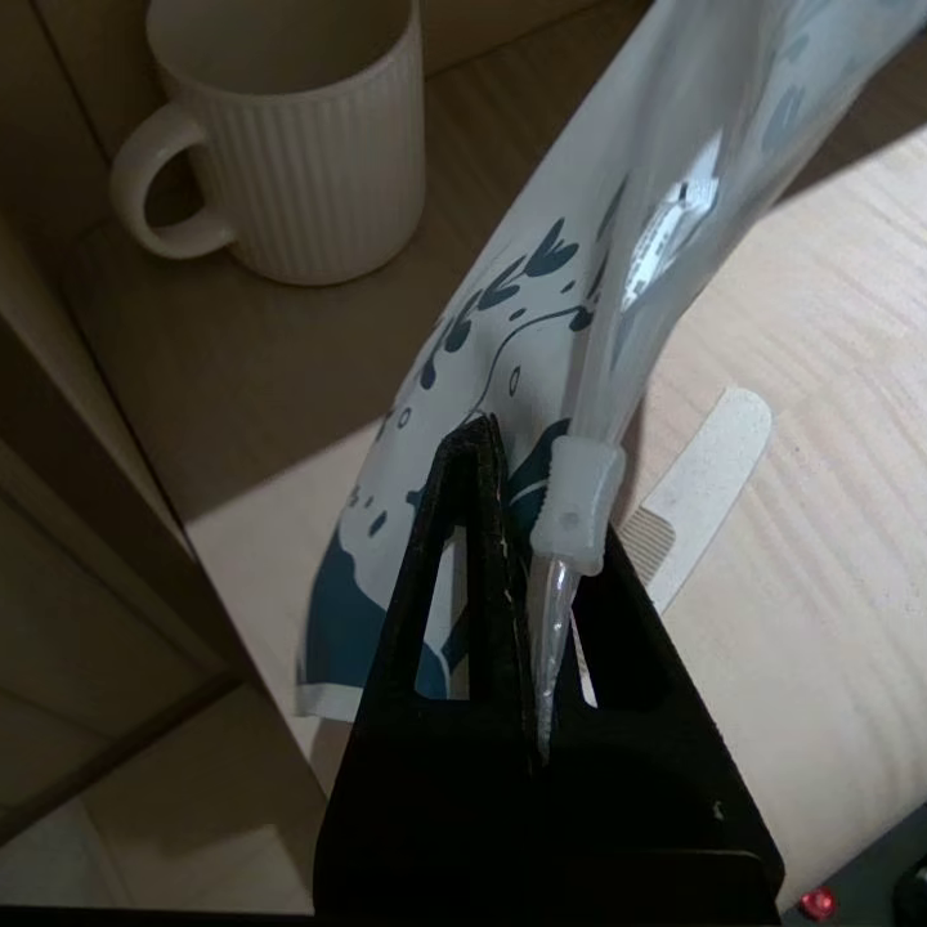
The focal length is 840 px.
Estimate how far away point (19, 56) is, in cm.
28.8
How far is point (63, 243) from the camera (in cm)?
35.1
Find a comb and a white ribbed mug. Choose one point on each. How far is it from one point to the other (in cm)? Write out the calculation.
Comb: pixel (706, 475), depth ≈ 30.1 cm
White ribbed mug: pixel (300, 142), depth ≈ 28.0 cm
Gap in the image plane ≈ 18.1 cm
Depth gap = 30.1 - 28.0 = 2.1 cm
Total distance = √(gap in the image plane² + depth gap²) = √(18.1² + 2.1²) = 18.2 cm
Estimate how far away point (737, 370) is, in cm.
32.3
